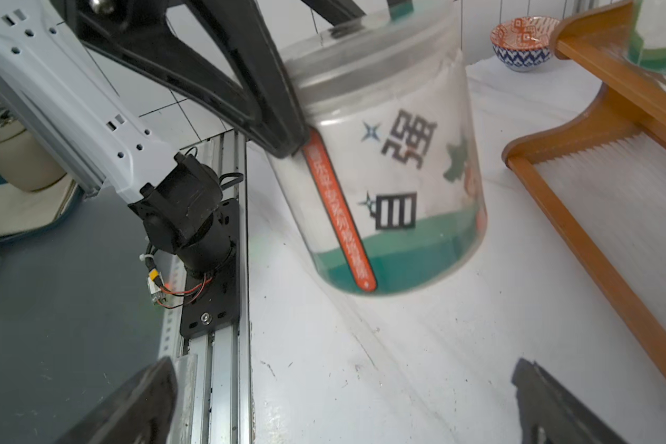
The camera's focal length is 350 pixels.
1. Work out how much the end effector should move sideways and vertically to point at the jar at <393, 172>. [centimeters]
Right by 1.3 centimetres and up by 4.6 centimetres
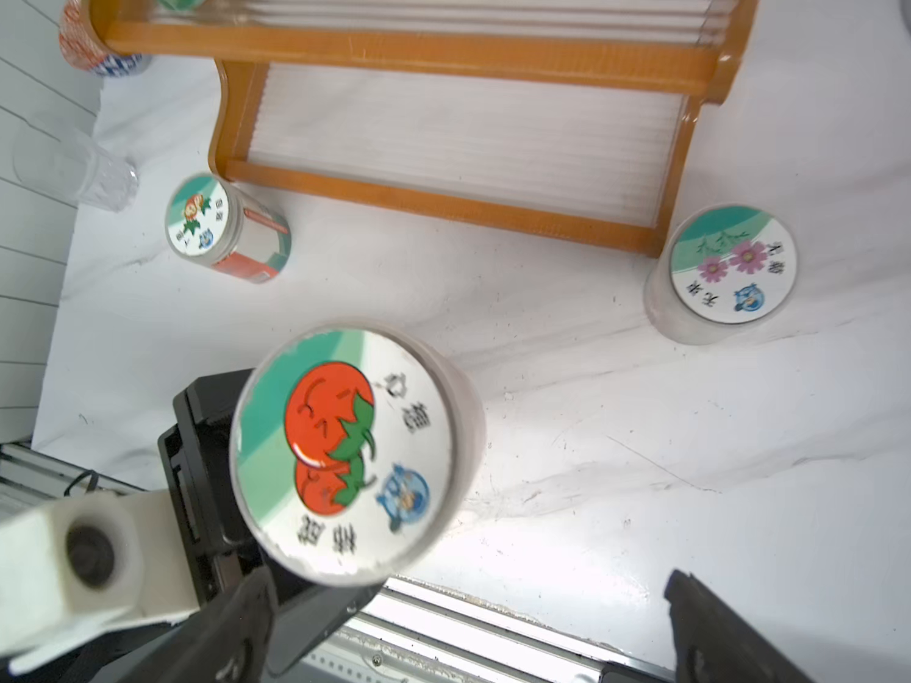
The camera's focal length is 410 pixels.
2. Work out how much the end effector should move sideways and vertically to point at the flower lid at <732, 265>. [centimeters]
Right by 17.7 centimetres and up by 2.1 centimetres
